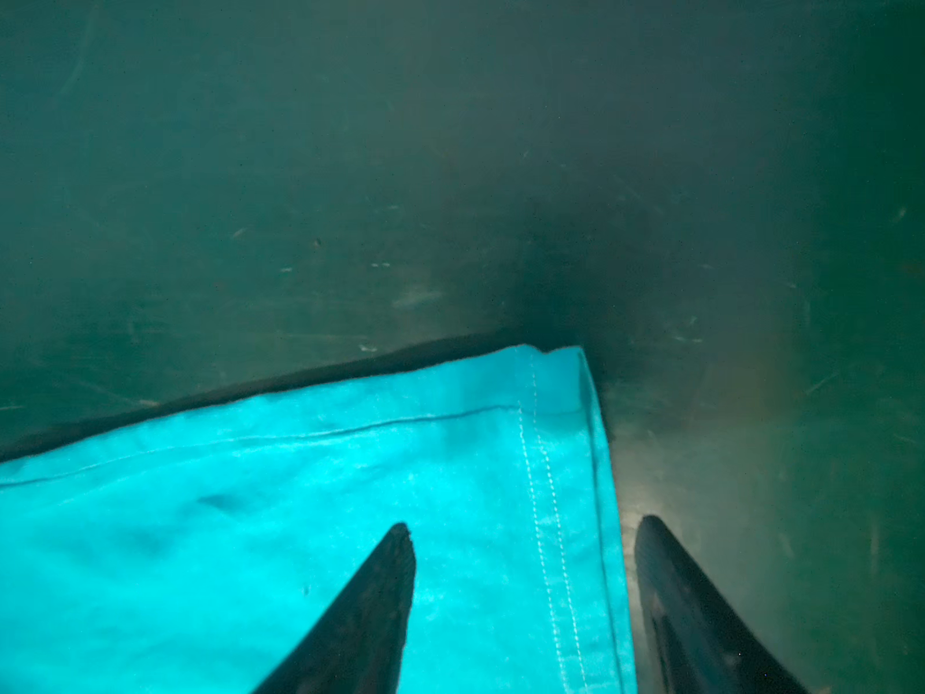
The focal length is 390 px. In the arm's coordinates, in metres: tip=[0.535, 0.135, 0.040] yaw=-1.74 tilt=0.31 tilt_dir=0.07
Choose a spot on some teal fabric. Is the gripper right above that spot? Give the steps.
Teal fabric: at (162, 547)
Spot straight below the gripper: (515, 497)
Gap right in the image: about -0.115 m
Gap up in the image: about -0.021 m
Image right, in the arm's axes = (cos(yaw), sin(yaw)) = (cos(-1.74), sin(-1.74)) = (-0.168, -0.986)
Image up, in the arm's axes = (-sin(yaw), cos(yaw)) = (0.986, -0.168)
Move = gap right * image right + gap up * image up = -0.115 * (-0.168, -0.986) + (-0.021) * (0.986, -0.168) = (-0.001, 0.117) m
Target = tip + move = (0.535, 0.135) + (-0.001, 0.117) = (0.534, 0.252) m
Distance to move = sqrt((-0.001)^2 + 0.117^2) = 0.117 m
Lined up (within 0.02 m)? 0.117 >= 0.02, so no
